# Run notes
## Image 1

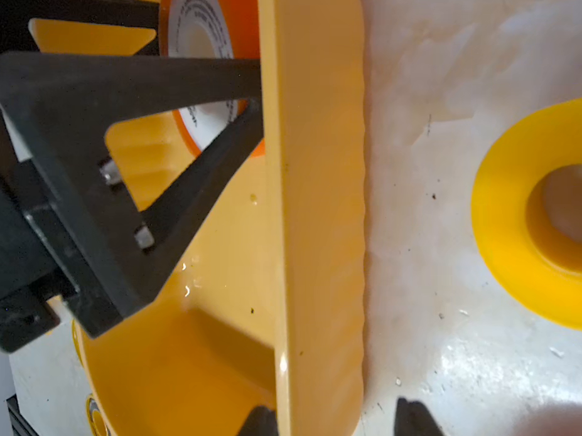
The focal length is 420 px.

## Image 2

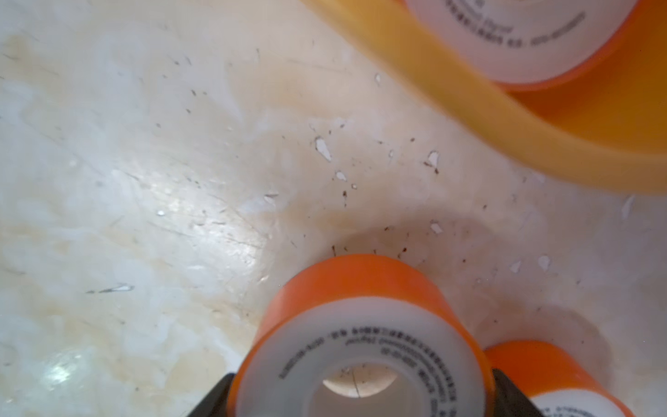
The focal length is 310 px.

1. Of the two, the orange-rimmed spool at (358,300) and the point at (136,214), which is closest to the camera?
The orange-rimmed spool at (358,300).
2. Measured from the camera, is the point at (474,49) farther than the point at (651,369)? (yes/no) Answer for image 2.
No.
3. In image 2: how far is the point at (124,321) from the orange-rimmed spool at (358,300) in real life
~9.6 cm.
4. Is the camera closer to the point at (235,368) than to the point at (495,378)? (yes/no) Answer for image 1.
No.
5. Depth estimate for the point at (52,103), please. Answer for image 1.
~10.0 cm.
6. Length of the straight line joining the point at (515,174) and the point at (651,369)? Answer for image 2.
~11.0 cm.
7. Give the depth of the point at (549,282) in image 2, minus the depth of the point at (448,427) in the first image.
-5.9 cm.
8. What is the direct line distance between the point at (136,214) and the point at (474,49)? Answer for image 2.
~11.8 cm.
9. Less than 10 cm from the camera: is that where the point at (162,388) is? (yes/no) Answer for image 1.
No.
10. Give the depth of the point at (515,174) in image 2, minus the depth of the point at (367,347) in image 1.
-8.9 cm.
